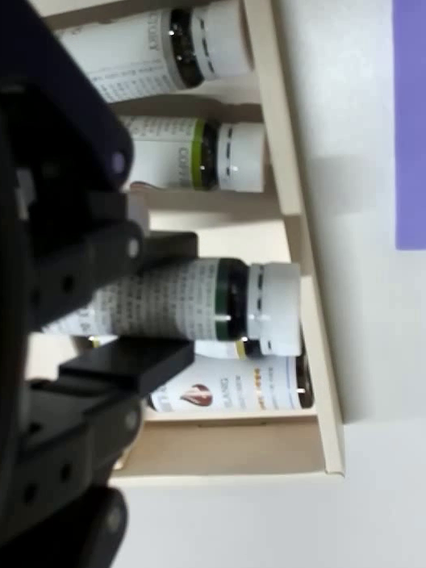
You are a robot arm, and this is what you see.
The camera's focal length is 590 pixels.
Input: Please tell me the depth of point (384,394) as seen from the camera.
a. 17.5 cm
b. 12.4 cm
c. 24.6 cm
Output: c.
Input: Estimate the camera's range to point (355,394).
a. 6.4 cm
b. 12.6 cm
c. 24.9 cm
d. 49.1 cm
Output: c.
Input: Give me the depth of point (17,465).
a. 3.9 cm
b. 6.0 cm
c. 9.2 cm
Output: c.
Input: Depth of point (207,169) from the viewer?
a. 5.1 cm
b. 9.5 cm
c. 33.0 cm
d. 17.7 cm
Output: d.
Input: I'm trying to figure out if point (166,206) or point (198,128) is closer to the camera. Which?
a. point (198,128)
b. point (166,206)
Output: a.
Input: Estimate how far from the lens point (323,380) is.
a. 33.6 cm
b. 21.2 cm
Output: b.
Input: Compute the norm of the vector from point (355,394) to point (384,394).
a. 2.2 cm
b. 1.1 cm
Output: b.
